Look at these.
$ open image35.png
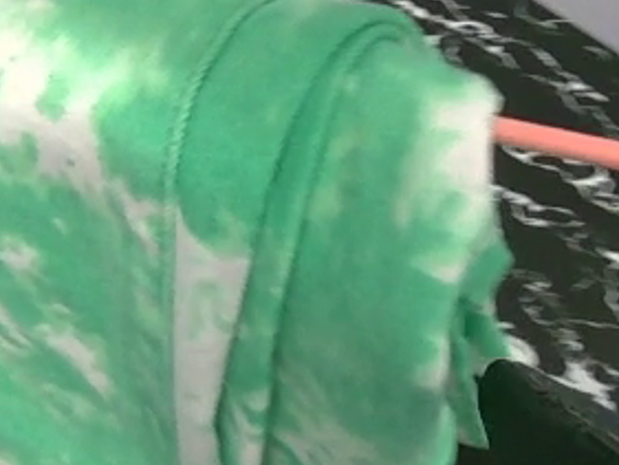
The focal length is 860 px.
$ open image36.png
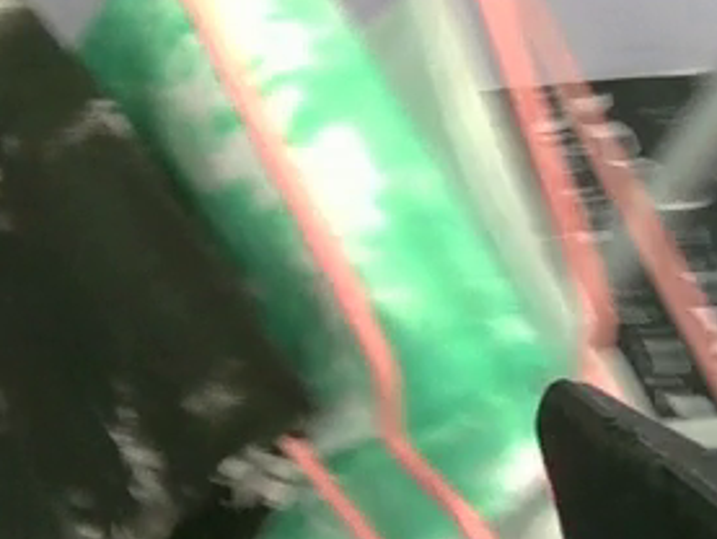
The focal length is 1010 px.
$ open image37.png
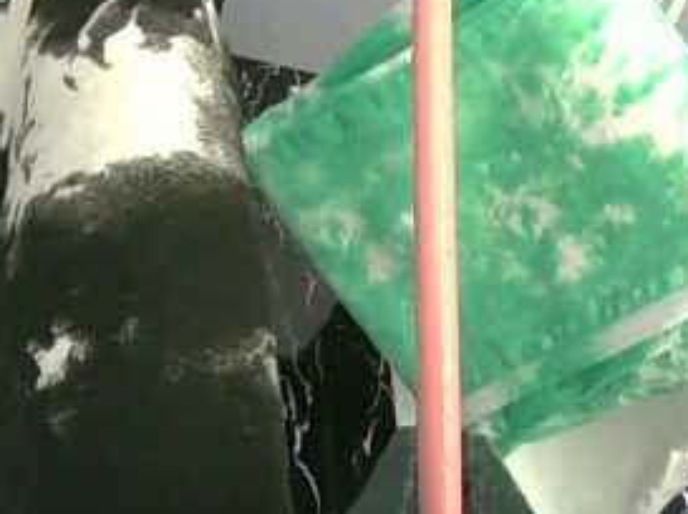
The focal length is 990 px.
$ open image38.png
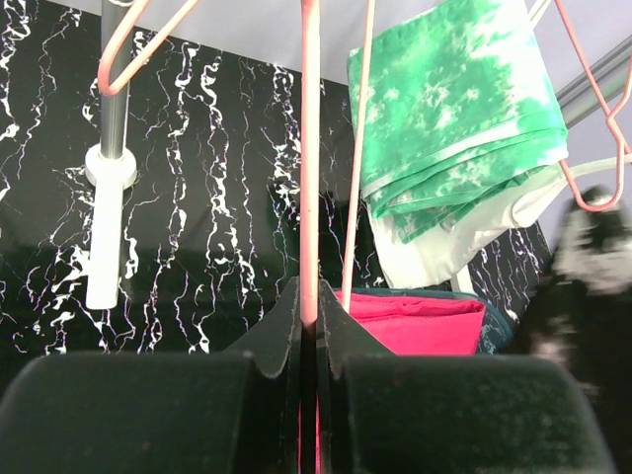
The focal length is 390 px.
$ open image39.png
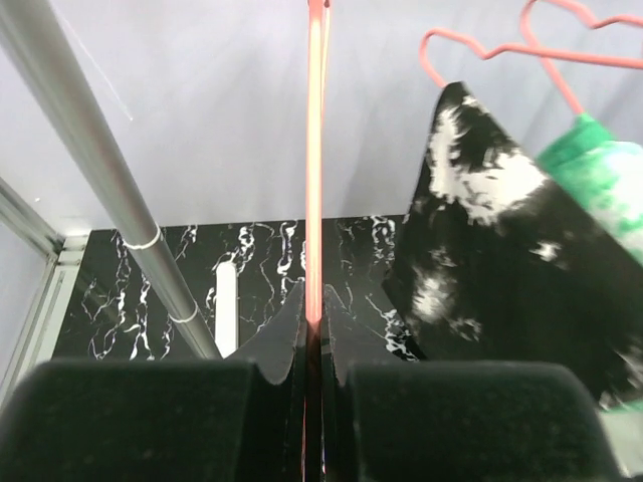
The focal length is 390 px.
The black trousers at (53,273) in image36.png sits 25.5 centimetres from the camera.
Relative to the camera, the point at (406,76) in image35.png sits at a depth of 13.6 centimetres.
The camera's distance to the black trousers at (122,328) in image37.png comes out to 18.5 centimetres.
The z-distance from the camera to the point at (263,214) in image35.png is 13.9 centimetres.
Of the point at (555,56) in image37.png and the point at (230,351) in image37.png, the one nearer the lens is the point at (230,351) in image37.png.
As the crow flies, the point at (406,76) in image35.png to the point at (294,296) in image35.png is 4.1 centimetres.
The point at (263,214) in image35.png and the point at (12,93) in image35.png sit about 5.6 centimetres from each other.
